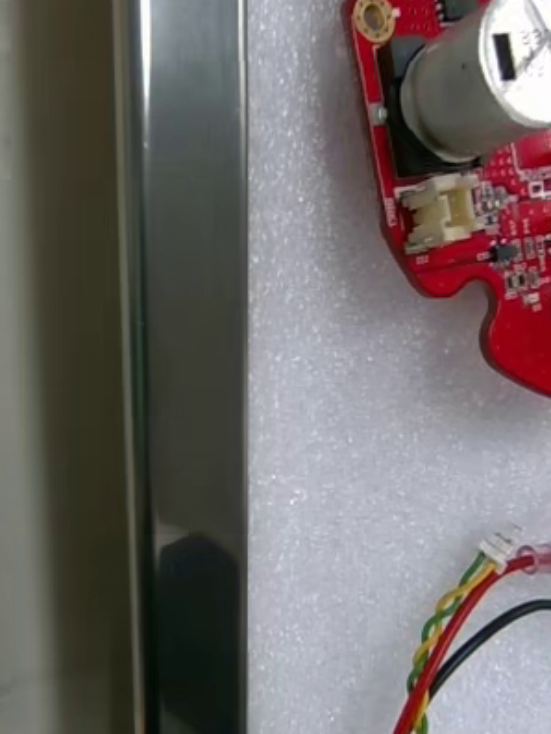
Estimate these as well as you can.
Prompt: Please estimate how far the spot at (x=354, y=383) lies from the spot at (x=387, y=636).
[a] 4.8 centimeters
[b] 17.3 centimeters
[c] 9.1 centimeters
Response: [a] 4.8 centimeters

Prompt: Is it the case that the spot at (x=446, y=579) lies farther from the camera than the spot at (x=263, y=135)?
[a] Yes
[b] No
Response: [a] Yes

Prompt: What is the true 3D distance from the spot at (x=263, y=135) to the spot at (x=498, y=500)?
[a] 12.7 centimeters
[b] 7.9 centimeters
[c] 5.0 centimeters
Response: [b] 7.9 centimeters

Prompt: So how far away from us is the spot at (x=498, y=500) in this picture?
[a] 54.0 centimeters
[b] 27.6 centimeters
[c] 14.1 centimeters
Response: [c] 14.1 centimeters

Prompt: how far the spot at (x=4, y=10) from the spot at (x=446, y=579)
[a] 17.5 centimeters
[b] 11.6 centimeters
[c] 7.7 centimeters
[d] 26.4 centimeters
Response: [b] 11.6 centimeters

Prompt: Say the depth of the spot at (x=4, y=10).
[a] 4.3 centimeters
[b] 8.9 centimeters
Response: [b] 8.9 centimeters

